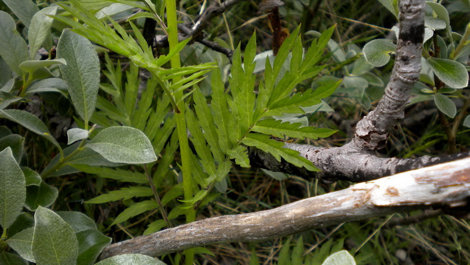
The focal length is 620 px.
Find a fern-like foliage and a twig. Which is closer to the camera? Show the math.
Fern-like foliage: at (259, 109), depth ≈ 33.5 cm
Twig: at (415, 218), depth ≈ 46.3 cm
Depths: 33.5 < 46.3
Closer to the camera: fern-like foliage
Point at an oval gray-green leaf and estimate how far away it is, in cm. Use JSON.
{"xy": [80, 71], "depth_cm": 34.8}
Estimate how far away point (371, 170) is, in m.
0.306
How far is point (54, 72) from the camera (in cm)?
39.1
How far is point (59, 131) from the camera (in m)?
0.425
